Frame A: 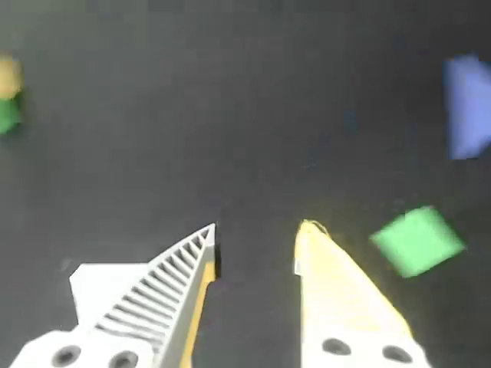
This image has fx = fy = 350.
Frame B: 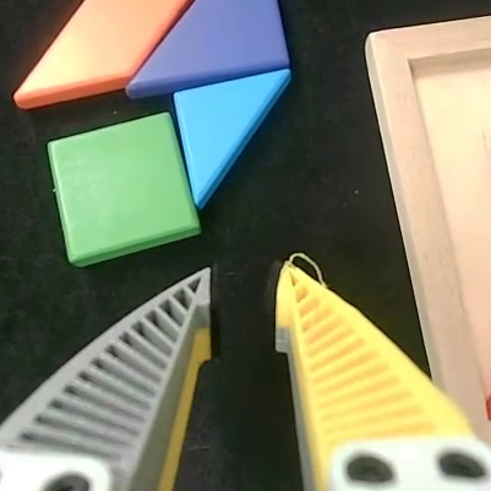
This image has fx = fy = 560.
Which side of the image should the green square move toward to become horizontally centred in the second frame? Right.
